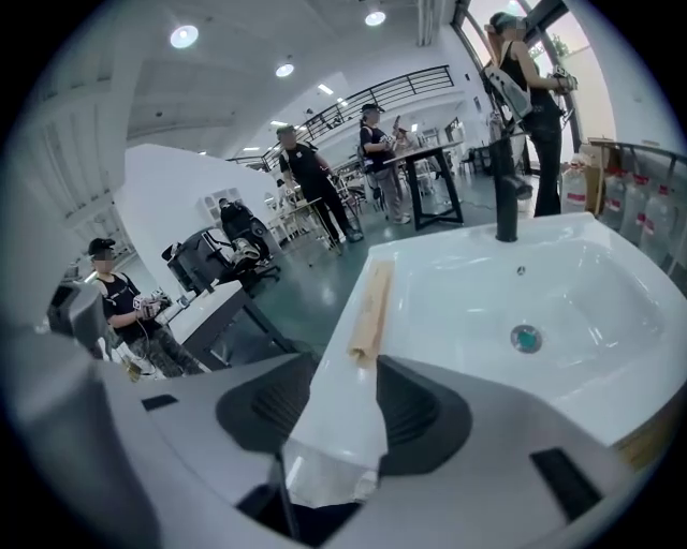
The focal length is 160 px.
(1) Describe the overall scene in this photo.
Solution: A gripper reaches toward a white sink in a large, bright indoor space with a green floor. Several people in dark tops and caps are standing or working around tables in the background. There is a railing on an upper level and round lights on the ceiling.
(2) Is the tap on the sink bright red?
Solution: No, the tap on the sink is black.
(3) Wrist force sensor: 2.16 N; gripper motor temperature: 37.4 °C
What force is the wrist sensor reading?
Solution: The wrist force sensor reads 2.16 N.
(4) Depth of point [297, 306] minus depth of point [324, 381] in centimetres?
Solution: 113.1 centimeters.
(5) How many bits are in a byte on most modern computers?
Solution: Eight bits
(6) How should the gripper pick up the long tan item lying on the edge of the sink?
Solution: Close the jaws gently across its narrow width and lift it straight up so it doesn't slip into the basin.
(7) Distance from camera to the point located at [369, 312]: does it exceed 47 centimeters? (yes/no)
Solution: No.
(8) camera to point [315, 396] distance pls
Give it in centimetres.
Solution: 15.5 centimeters.
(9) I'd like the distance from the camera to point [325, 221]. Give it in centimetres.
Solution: 192.7 centimeters.
